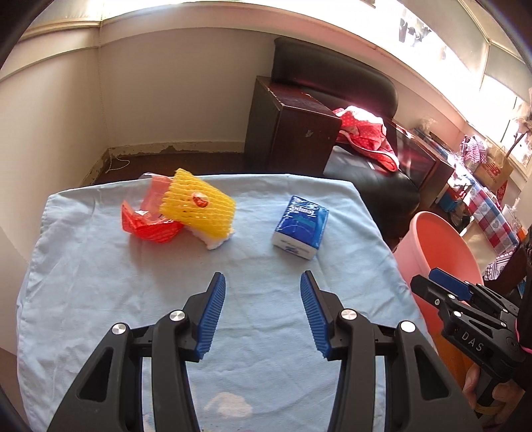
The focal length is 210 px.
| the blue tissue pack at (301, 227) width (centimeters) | 5.2 |
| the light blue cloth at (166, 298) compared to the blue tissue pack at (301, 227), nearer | light blue cloth |
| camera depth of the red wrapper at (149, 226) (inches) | 7.2 |
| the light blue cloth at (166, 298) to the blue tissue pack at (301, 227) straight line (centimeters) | 16.3 |
